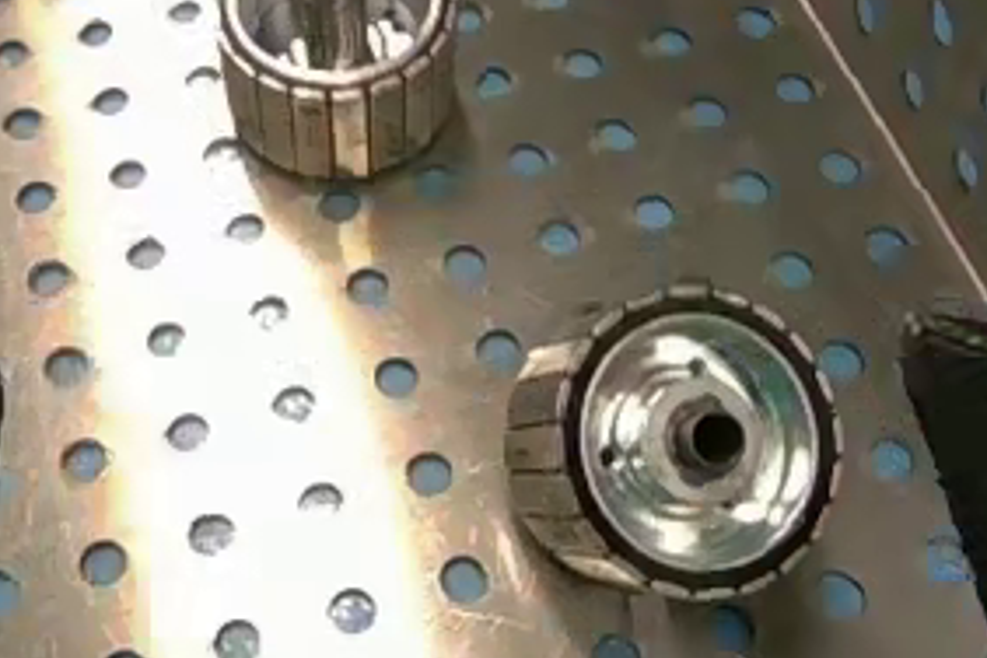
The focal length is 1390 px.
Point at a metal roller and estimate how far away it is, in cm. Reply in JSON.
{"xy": [337, 12], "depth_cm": 19.6}
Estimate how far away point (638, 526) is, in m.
0.16
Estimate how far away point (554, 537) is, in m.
0.17
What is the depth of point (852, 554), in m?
0.18
